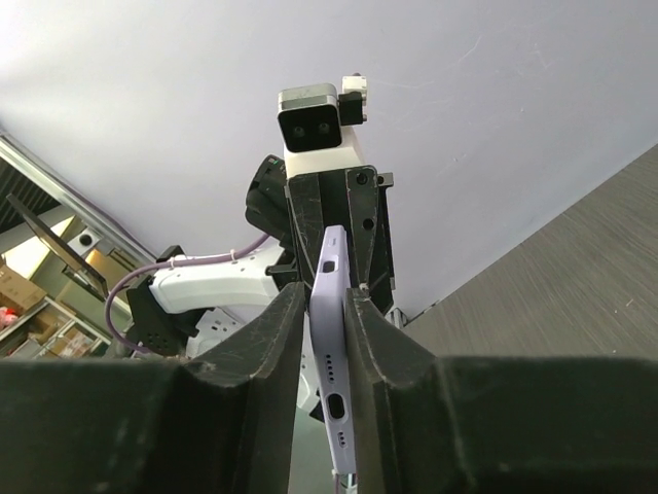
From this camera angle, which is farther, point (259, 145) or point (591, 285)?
point (259, 145)

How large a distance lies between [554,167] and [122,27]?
791mm

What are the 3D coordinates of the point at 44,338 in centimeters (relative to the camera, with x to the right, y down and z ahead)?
(-301.6, 96.6, 420.5)

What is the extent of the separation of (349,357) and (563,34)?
70.8 centimetres

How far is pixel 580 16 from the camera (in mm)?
609

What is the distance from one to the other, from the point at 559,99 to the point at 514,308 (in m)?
0.356

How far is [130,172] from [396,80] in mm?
544

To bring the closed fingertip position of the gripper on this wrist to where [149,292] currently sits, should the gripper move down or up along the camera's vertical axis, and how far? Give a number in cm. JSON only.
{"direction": "down", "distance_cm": 3.8}

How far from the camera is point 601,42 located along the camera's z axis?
2.036 feet

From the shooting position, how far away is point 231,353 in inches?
3.27

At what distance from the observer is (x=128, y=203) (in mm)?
833

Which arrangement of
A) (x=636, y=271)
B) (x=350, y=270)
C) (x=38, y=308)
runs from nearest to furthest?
(x=350, y=270) < (x=636, y=271) < (x=38, y=308)

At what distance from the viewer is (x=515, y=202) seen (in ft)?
2.435

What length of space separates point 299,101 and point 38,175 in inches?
31.40

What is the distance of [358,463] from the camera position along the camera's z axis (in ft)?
0.365

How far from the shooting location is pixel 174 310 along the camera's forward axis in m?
0.496

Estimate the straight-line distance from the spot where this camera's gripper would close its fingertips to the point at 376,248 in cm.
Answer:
14.0

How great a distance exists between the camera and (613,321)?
18.34 inches

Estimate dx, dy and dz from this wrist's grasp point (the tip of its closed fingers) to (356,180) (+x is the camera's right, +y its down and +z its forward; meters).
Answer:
(0.020, -0.062, 0.124)

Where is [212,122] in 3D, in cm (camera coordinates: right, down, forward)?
(-21.8, -22.8, 74.1)

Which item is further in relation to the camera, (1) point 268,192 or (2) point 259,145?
(2) point 259,145

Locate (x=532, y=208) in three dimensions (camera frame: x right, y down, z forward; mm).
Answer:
(374, -70, 743)

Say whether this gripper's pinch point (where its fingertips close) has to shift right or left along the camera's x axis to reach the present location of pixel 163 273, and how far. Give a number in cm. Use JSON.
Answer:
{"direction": "left", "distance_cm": 20.3}

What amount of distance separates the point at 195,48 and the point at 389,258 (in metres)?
0.591

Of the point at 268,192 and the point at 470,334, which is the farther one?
the point at 470,334

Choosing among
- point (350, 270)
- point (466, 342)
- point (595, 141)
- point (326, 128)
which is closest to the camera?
point (350, 270)

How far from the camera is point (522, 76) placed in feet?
2.142
